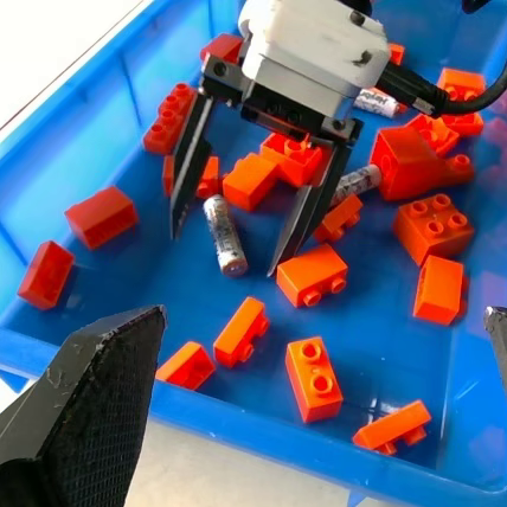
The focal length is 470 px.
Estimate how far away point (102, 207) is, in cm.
22.8
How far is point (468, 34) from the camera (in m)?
0.33
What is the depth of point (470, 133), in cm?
30.1
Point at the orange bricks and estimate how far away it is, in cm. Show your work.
Position in the image: (310, 274)
Endpoints: (283, 292), (342, 260)
Apparent span = √((342 − 283)² + (292 − 260)²) = 67 px
Physical span ≈ 3.2 cm
Distance from the camera = focal length × physical span / apparent span = 470 × 3.2 / 67 = 22.4 cm
